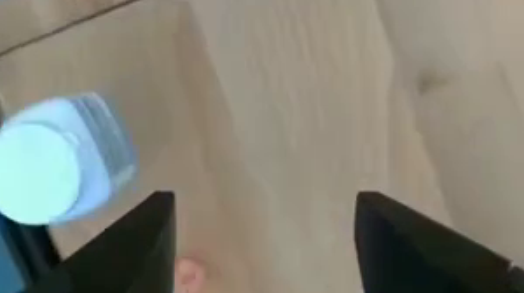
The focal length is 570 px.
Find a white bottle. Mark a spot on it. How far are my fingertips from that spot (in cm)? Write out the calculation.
Where the fingertips would meet: pixel (271, 220), depth: about 10.9 cm
White bottle: pixel (51, 159), depth: about 20.7 cm
Ahead = object depth - fingertip depth = 20.7 - 10.9 = 9.8 cm
Right of the fingertips: about -7.1 cm
Down from the fingertips: about -0.5 cm
Total distance = sqrt(ahead^2 + right^2 + down^2) = sqrt(9.8^2 + (-7.1)^2 + (-0.5)^2) = 12.1 cm
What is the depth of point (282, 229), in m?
0.29
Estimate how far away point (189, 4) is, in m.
0.28
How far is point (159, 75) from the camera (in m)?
0.29
